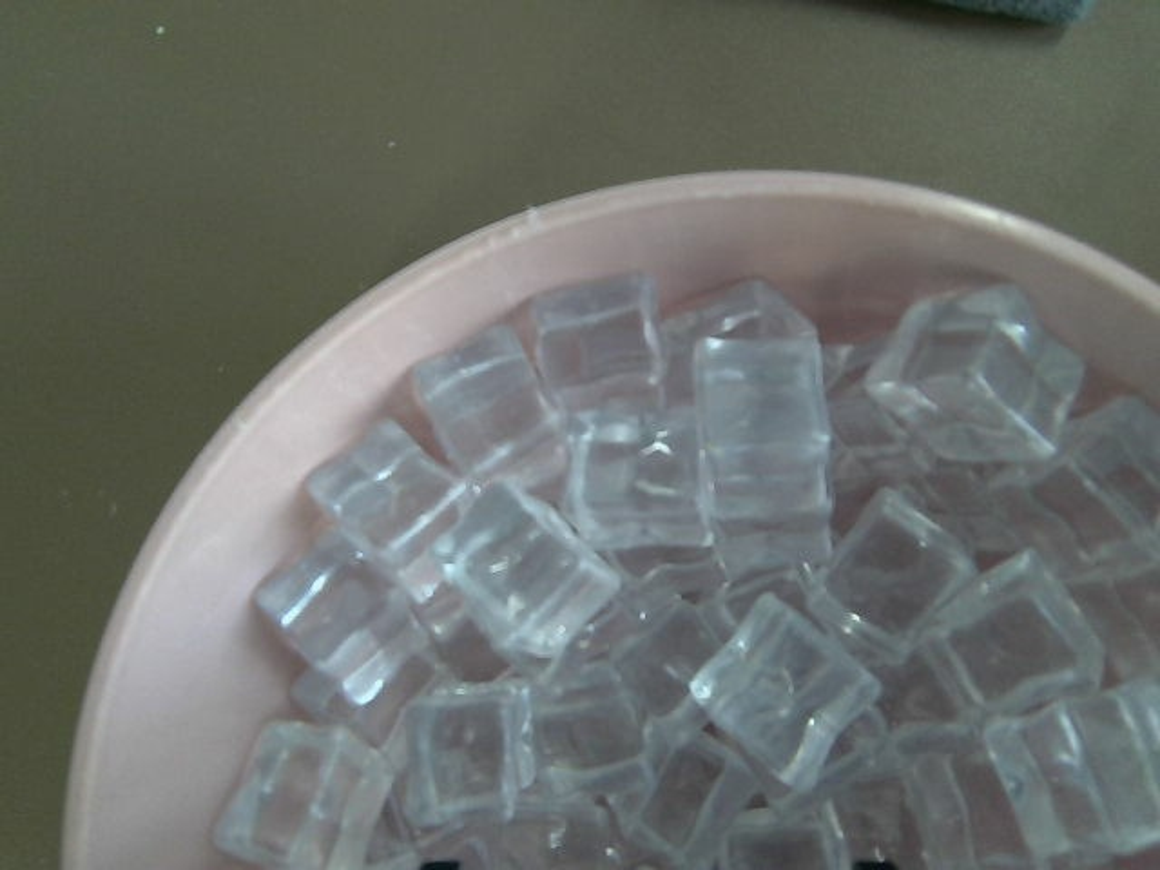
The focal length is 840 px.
### What does the ice at pixel [968, 372] measure across? (in mm) Number only.
31

### Checking: how far is the ice at pixel [968, 372] from the pink bowl at pixel [191, 675]? (in mm) Number only.
135

